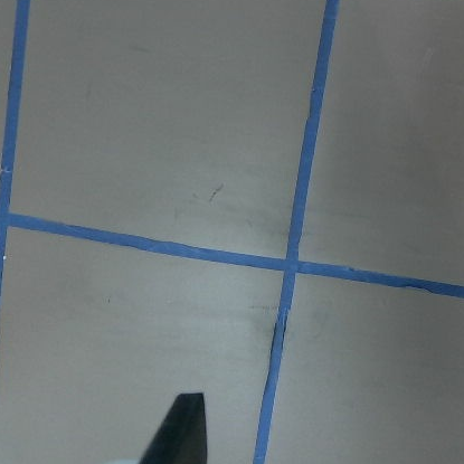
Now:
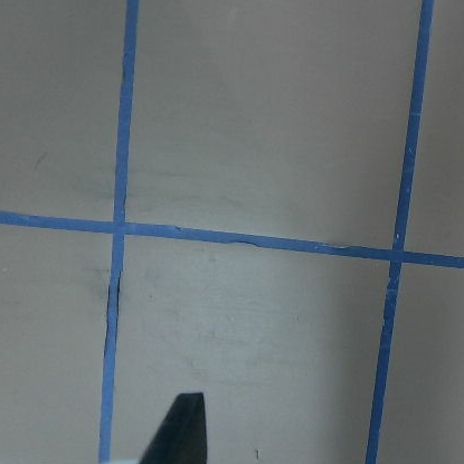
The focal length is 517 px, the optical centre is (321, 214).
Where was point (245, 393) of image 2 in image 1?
[403, 438]
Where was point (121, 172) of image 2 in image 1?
[298, 210]
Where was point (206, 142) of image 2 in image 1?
[388, 184]
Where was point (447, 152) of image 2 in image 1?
out of view
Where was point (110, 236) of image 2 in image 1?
[280, 273]
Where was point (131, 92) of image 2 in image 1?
[316, 129]
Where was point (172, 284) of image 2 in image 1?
[340, 325]
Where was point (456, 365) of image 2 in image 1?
out of view
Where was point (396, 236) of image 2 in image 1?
out of view
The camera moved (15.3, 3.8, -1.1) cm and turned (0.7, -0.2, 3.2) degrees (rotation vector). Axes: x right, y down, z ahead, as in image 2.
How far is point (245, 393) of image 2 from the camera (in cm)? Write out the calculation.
In image 1: (403, 438)
Lens distortion: small
With the camera's turn undone = (403, 438) rotated by (-0.7, 0.2, -3.2) degrees = (418, 441)
Disparity in x = 418 − 245 = 173 px
Pixels from centre = 418 − 321 = 97 px
Depth = (focal length × move right − pixels from centre × move ahead) ÷ disparity = (517 × 15.3 − 97 × (-1.1)) ÷ 173 = (7910.1 − (-106.7)) ÷ 173 = 8016.8 ÷ 173 = 46.3 cm
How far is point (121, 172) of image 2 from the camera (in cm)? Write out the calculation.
In image 1: (298, 210)
Lens distortion: small
With the camera's turn undone = (298, 210) rotated by (-0.7, 0.2, -3.2) degrees = (300, 218)
Disparity in x = 300 − 121 = 179 px
Pixels from centre = 300 − 321 = -21 px
Depth = (focal length × move right − pixels from centre × move ahead) ÷ disparity = (517 × 15.3 − (-21) × (-1.1)) ÷ 179 = (7910.1 − 23.1) ÷ 179 = 7887 ÷ 179 = 44.1 cm
